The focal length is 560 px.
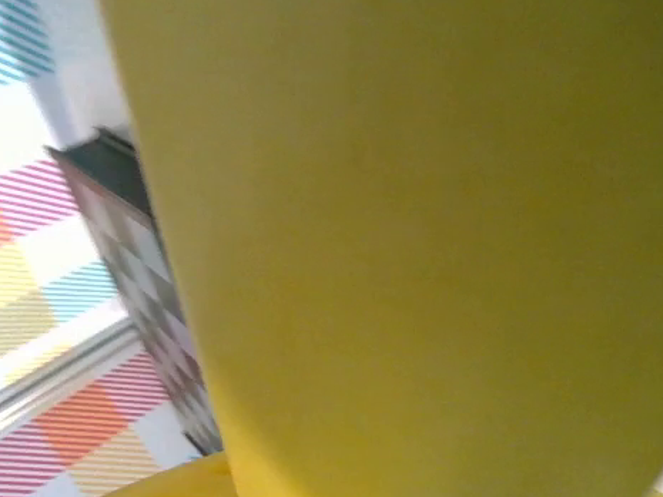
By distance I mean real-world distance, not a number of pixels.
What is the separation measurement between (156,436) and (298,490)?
769 millimetres

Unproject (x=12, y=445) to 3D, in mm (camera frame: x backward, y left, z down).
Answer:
(-736, 408, 252)

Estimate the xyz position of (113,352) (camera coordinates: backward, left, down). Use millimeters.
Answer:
(-817, 311, 149)

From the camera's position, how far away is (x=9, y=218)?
1.911ft

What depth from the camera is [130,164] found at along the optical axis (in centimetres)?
38.9

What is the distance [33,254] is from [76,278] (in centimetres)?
7.7

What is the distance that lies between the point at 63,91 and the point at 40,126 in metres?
0.074

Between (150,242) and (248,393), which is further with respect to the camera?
(150,242)

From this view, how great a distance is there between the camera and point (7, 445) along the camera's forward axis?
2.412ft

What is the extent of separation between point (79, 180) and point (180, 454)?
46.0 cm

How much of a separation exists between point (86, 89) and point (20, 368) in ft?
1.524

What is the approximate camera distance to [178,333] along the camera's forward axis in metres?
0.416

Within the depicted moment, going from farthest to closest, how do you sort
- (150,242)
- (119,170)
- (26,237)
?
(26,237), (119,170), (150,242)

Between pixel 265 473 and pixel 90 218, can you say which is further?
pixel 90 218

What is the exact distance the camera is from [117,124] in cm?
41.7

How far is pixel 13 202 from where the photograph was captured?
57.3 cm

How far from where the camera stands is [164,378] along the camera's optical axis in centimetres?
55.6

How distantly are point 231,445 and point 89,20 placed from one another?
0.372 m

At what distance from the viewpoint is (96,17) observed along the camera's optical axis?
1.156 ft

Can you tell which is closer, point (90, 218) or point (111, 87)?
point (111, 87)

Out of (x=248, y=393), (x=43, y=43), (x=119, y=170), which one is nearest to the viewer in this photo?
(x=248, y=393)

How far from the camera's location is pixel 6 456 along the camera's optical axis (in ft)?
2.384

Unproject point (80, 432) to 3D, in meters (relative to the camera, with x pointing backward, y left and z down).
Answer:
(-0.754, 0.330, 0.242)
